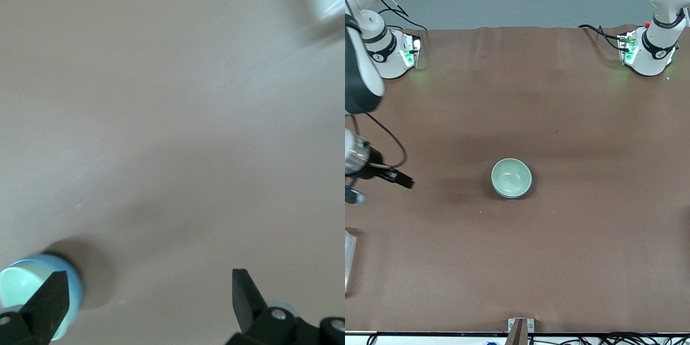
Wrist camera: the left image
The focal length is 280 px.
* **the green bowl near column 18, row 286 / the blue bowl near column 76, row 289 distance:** 91 millimeters
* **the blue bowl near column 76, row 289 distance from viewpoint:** 445 millimeters
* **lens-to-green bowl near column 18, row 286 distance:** 434 millimeters
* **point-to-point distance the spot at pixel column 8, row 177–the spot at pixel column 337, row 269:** 530 millimeters
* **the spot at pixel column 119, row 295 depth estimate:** 472 millimeters
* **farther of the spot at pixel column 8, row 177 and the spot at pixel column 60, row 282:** The spot at pixel column 8, row 177
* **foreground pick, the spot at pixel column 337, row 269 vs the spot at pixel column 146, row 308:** The spot at pixel column 337, row 269
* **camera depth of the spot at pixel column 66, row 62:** 398 millimeters
